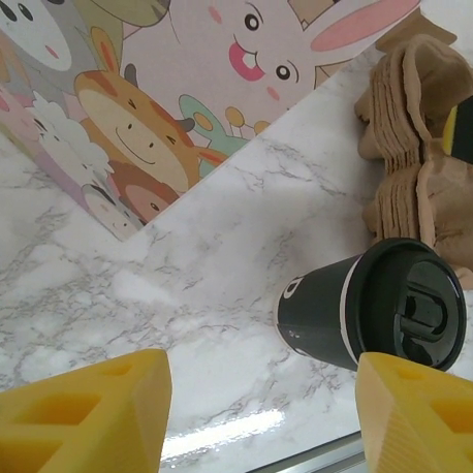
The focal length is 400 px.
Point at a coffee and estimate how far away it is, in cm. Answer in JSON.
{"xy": [376, 315], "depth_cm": 21.4}
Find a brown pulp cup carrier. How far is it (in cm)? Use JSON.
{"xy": [428, 186], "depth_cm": 33.2}
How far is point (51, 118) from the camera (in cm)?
18.4
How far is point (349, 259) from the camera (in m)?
0.259
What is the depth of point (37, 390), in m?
0.071
